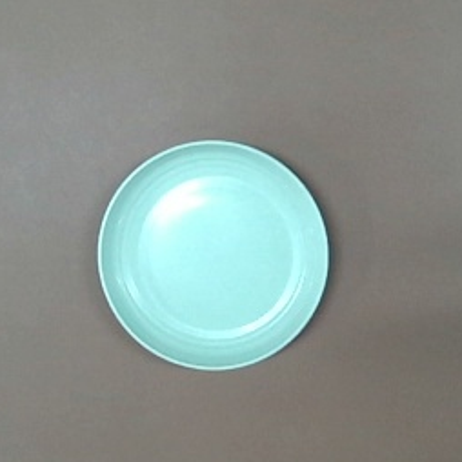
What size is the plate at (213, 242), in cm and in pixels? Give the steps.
Physical size ~ 20.0 cm
Opposite edges: (213, 140), (213, 370)
Size in the image = 370 - 140 = 230 px
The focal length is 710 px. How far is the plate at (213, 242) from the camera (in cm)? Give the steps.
Depth = focal length * physical size / size in the image = 710 * 20.0 / 230 = 61.7 cm
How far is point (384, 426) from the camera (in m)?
0.646
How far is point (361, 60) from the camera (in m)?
0.612
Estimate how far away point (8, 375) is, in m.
0.653
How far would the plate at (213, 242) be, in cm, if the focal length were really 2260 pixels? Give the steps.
Depth = focal length * physical size / size in the image = 2260 * 20.0 / 230 = 196.5 cm
